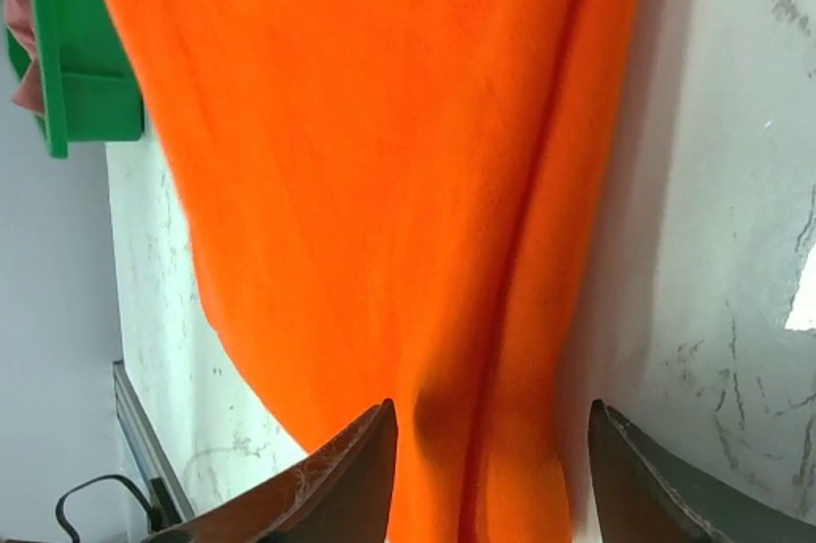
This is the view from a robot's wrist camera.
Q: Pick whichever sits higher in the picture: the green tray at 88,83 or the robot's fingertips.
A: The green tray at 88,83.
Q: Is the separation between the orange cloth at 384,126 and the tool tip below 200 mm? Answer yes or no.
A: Yes.
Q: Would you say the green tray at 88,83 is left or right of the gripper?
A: Left.
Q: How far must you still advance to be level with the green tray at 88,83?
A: 0.329 m.
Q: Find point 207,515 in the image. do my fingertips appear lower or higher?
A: Higher.
